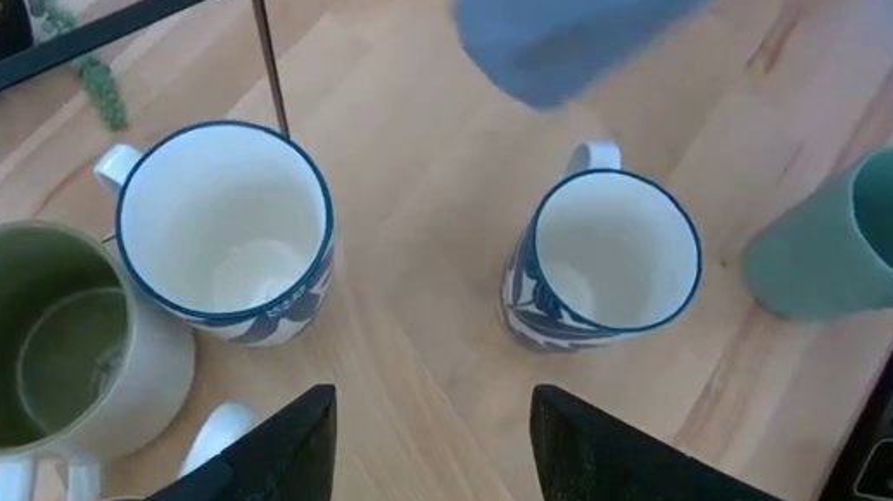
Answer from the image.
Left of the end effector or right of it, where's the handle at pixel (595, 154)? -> right
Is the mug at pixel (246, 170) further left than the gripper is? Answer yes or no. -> yes
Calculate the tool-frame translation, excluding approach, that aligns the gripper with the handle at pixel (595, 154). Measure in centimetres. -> 10.5 cm right and 3.1 cm up
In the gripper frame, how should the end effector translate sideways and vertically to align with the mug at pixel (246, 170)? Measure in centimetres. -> 7.0 cm left and 2.8 cm up
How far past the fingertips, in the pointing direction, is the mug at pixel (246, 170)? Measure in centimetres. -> 15.9 cm
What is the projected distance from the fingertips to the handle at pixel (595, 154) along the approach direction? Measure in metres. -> 0.214 m
